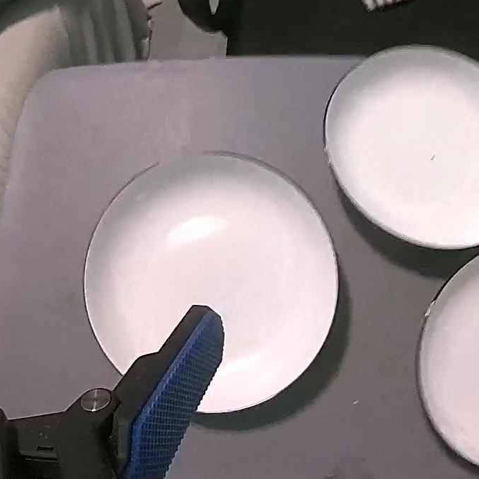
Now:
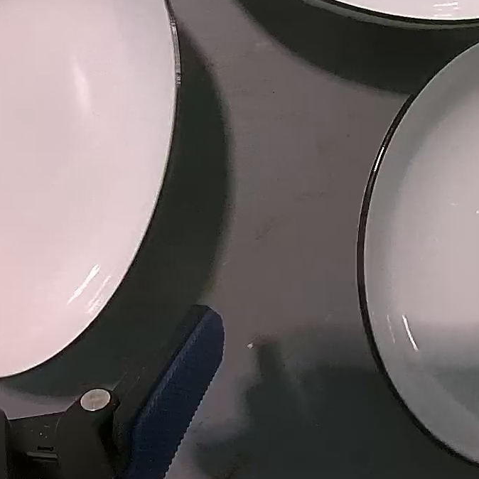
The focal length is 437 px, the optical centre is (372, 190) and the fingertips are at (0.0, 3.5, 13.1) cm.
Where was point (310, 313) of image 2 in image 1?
[385, 389]
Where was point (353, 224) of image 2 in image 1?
[413, 344]
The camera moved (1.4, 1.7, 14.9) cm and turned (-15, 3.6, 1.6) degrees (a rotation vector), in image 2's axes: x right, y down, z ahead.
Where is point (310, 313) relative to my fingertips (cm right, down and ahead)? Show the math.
Match in image 1: (385, 389)
Lens distortion: too large to triangulate
Estimated depth ≈ 13.4 cm
Right of the camera ≈ -2.0 cm
Down from the camera ≈ 3.9 cm
From the fingertips = (right, down, depth) − fingertips = (-2.0, 3.9, 13.4) − (0.0, 3.5, 13.1) = (-2.0, 0.4, 0.3) cm
Between the fingers? yes
